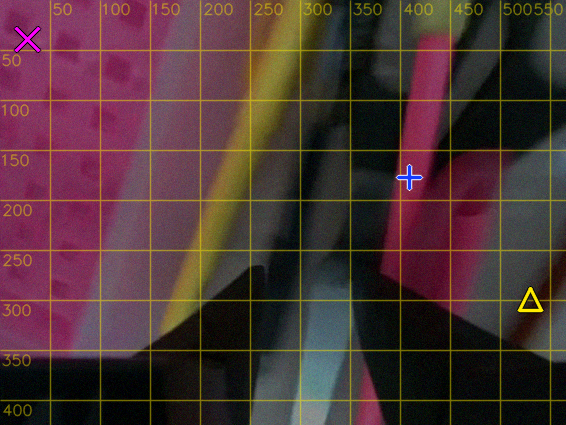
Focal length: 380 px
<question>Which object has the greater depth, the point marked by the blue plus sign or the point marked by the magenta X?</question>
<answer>the point marked by the magenta X</answer>
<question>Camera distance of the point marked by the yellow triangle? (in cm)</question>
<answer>10.3 cm</answer>
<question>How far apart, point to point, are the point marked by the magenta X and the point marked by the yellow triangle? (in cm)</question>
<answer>16.6 cm</answer>
